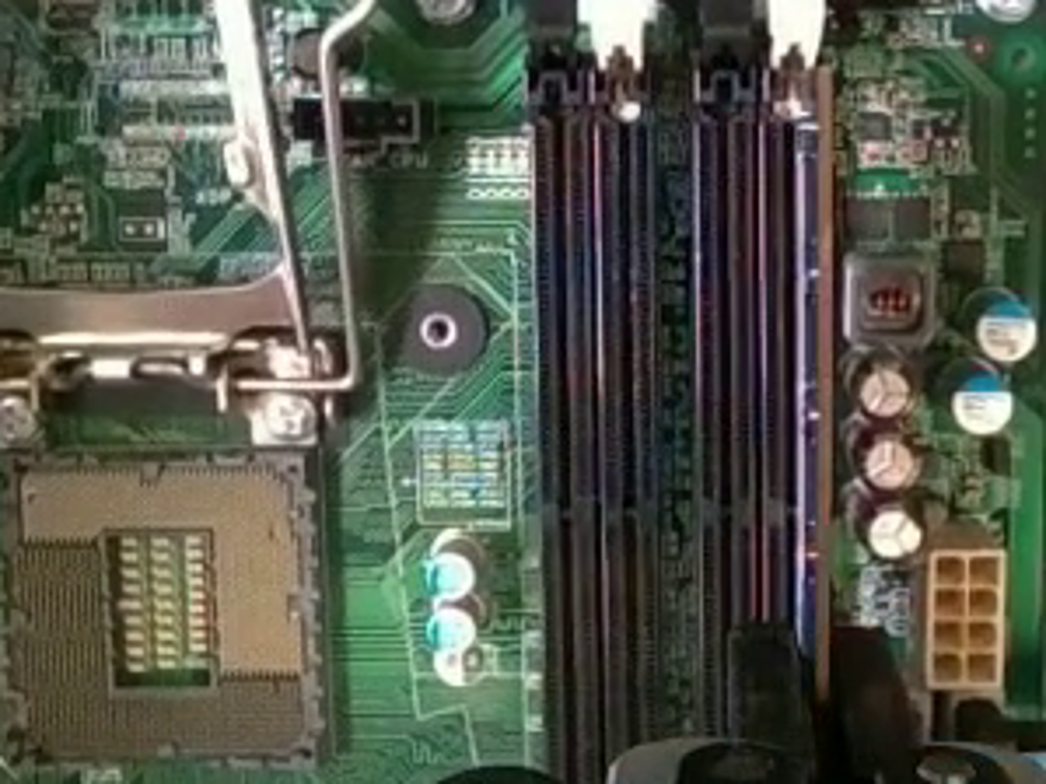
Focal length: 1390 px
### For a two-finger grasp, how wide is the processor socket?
0.040 m

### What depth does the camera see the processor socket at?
0.182 m

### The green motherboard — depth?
0.180 m

